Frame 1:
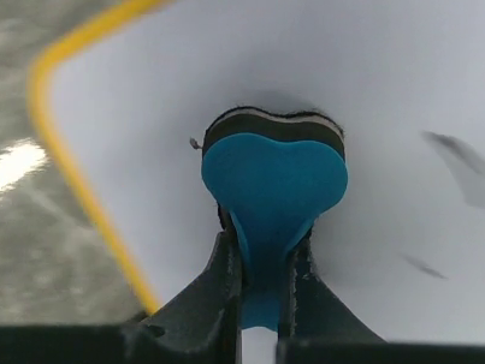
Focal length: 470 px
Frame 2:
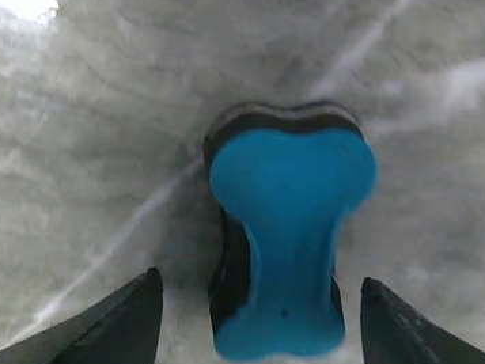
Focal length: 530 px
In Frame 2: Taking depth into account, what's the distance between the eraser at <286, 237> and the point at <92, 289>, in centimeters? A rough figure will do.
7 cm
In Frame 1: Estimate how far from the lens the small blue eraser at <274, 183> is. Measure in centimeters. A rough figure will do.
Approximately 12 cm.
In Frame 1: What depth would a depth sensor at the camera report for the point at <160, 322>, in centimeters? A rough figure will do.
It's about 8 cm away.
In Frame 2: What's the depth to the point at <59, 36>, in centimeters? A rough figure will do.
The depth is 12 cm.
